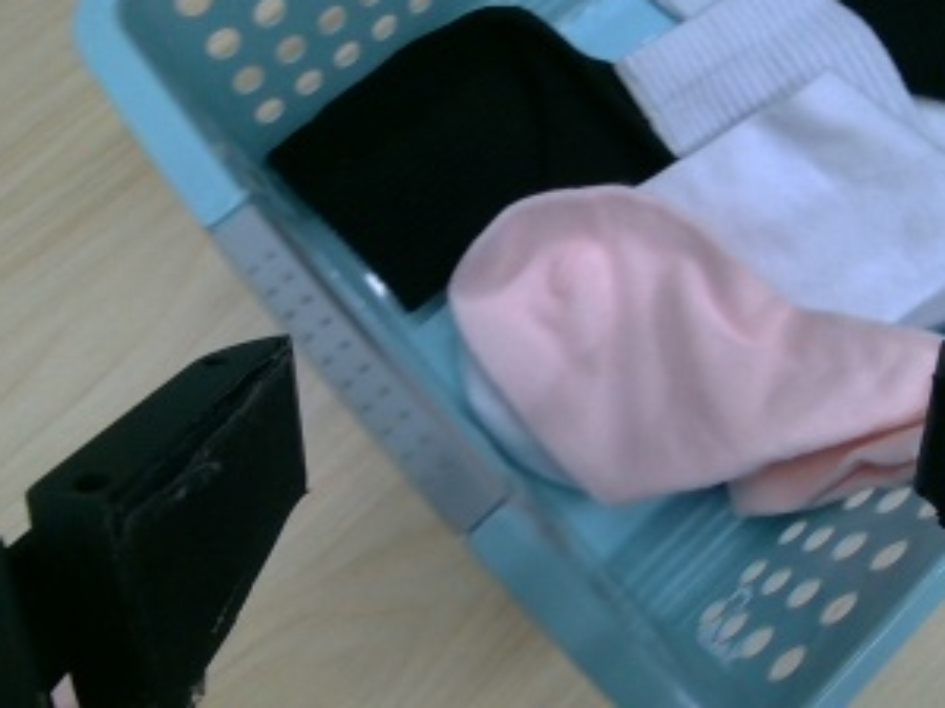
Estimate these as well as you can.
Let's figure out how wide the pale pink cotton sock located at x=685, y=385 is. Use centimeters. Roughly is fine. 7 cm or so.
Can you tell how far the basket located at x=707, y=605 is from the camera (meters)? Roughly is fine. I'd say 0.19 m.
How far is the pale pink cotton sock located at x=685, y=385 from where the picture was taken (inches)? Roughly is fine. About 7 in.
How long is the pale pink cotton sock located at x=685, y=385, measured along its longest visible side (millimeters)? 124 mm, roughly.
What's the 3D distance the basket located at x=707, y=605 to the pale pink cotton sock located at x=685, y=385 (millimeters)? approx 61 mm
